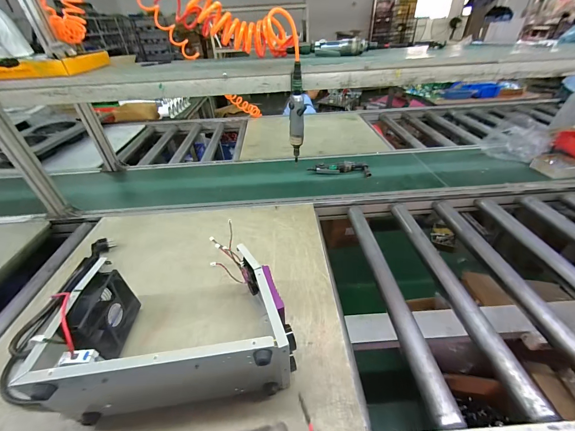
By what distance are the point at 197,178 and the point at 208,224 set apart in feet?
1.557

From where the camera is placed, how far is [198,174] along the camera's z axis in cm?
116.0

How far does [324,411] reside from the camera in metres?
0.400

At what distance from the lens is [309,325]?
51.3 cm

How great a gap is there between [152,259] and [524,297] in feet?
3.019

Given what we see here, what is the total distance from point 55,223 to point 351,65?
1.049 m

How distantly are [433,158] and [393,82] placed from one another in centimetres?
55.3

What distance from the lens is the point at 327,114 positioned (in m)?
1.565

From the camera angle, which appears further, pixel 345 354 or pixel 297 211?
pixel 297 211

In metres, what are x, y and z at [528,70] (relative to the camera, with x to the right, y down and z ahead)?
(0.649, -0.390, 0.680)

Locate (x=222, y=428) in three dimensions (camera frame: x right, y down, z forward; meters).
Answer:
(-0.102, 0.334, 0.396)

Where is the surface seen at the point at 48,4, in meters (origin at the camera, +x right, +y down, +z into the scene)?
(-0.783, -0.692, 0.826)

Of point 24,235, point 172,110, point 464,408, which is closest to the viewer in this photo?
point 24,235

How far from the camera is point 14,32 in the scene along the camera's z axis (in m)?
1.504

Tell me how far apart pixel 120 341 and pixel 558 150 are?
5.222 ft

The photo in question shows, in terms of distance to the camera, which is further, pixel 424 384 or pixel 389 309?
pixel 389 309

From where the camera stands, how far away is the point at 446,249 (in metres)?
1.697

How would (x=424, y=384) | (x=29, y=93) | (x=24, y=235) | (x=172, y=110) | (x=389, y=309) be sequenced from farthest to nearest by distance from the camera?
(x=172, y=110) > (x=24, y=235) > (x=29, y=93) > (x=389, y=309) > (x=424, y=384)

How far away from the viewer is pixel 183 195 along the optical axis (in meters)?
1.160

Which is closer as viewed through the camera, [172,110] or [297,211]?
[297,211]

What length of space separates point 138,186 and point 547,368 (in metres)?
1.727

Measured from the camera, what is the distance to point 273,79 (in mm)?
653

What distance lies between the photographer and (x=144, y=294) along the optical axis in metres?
0.591
